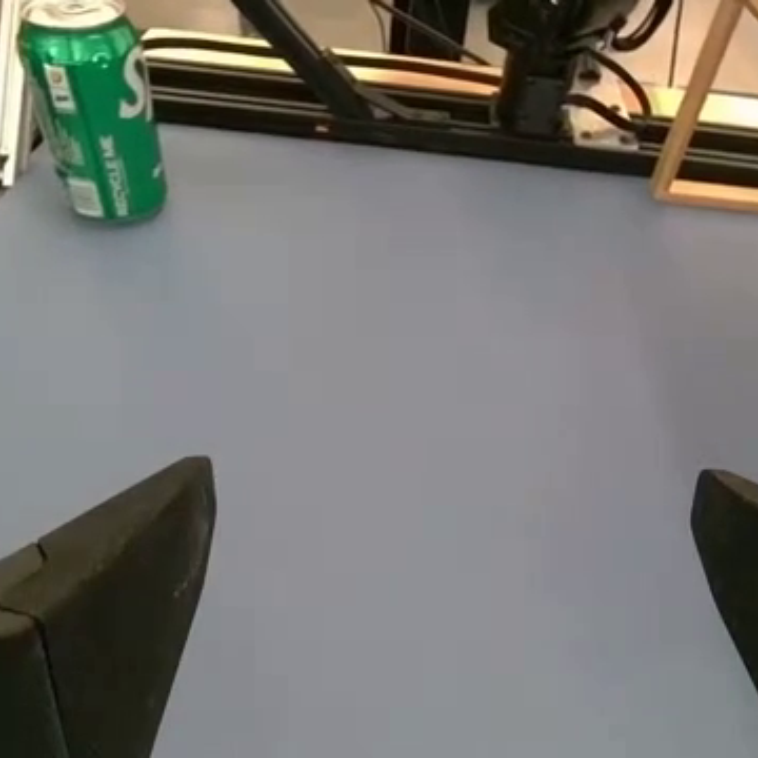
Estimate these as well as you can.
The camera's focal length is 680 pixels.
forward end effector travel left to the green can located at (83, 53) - 0.301 m
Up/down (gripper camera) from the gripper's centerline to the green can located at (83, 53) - Up
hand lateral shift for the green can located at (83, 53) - Left by 0.178 m
